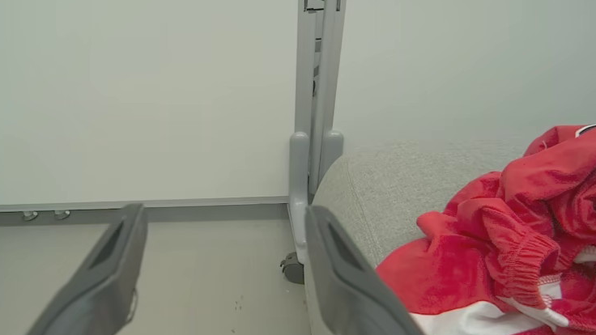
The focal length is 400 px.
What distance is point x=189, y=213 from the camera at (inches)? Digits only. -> 39.9
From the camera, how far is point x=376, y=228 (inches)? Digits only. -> 17.1
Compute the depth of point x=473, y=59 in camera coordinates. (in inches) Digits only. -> 33.3
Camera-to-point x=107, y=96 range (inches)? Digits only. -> 30.7
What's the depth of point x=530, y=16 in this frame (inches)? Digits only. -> 32.2
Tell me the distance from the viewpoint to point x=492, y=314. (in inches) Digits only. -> 11.5
